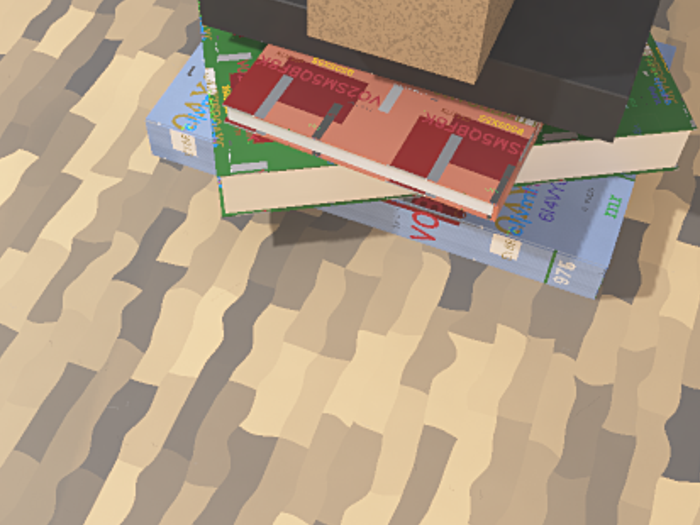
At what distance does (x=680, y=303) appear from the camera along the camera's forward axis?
1.585ft

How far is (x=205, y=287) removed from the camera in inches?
18.97

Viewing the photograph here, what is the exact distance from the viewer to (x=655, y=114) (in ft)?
1.58

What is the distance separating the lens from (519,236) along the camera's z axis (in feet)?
1.55

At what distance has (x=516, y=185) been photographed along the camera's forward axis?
49.0 cm

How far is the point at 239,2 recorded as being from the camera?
0.47 m

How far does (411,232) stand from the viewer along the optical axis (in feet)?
1.64
